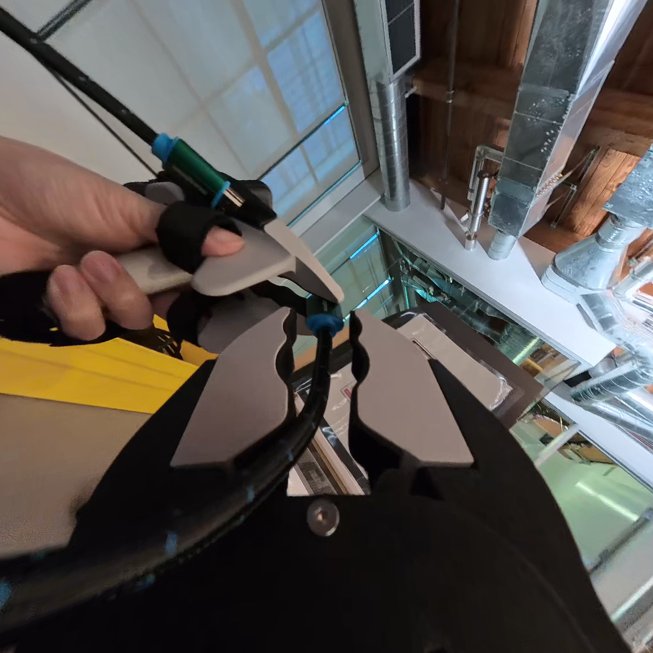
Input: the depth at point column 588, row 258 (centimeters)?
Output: That's 208.7 centimeters.
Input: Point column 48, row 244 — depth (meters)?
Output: I'd say 0.132 meters.
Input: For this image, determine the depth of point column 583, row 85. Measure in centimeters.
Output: Somewhere near 138.9 centimeters.
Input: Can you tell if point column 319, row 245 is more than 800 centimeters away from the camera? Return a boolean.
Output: False
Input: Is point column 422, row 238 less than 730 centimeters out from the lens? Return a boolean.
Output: True
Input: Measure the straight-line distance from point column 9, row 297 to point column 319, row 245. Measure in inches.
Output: They're about 141.9 inches apart.
